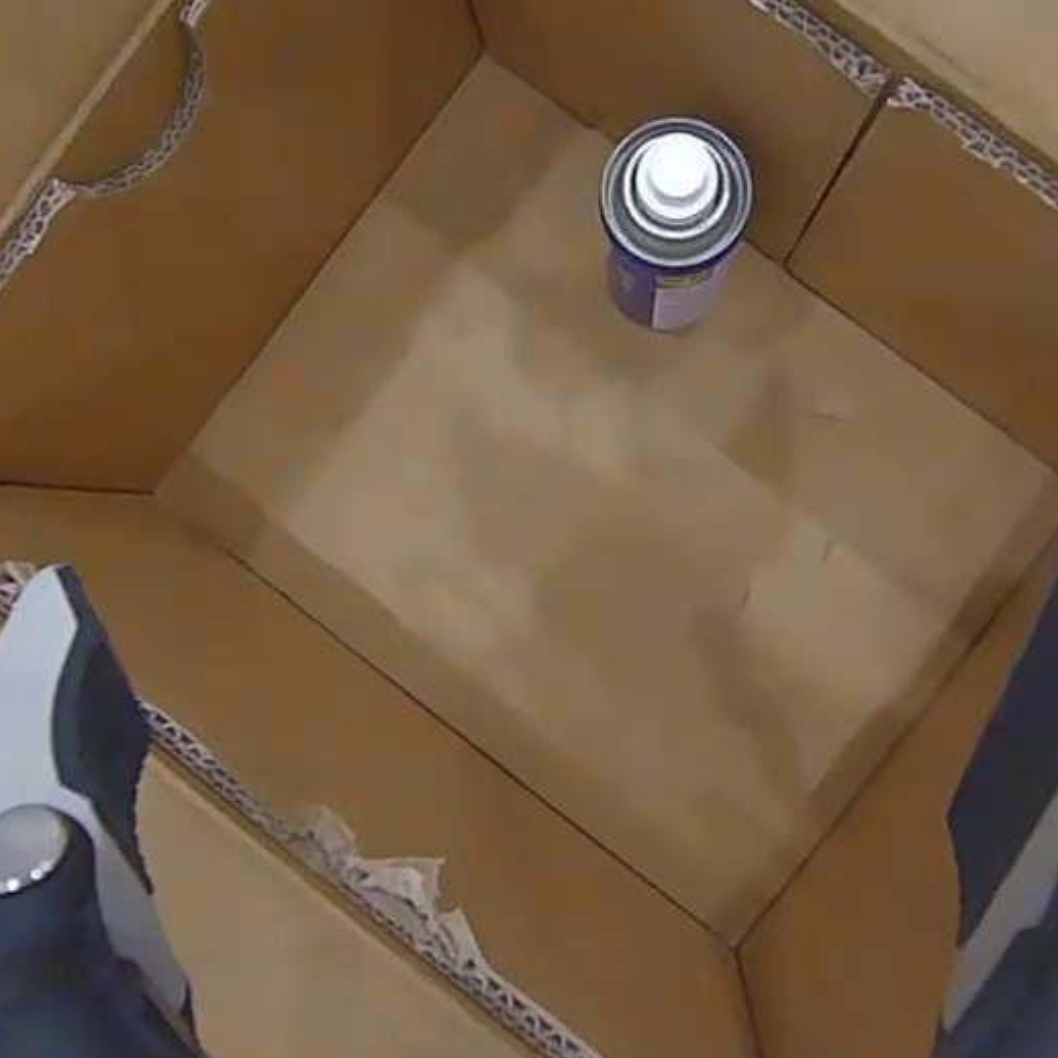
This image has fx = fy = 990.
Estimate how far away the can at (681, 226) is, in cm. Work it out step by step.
Actual span ≈ 4.3 cm
Endpoints: (599, 205), (741, 242)
Span in the image = √((741 − 599)² + (242 − 205)²) = 147 px
Distance from the camera = focal length × actual span / span in the image = 990 × 4.3 / 147 = 29.0 cm
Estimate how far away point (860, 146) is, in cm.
26.0
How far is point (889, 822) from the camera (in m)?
0.327
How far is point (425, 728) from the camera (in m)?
0.355
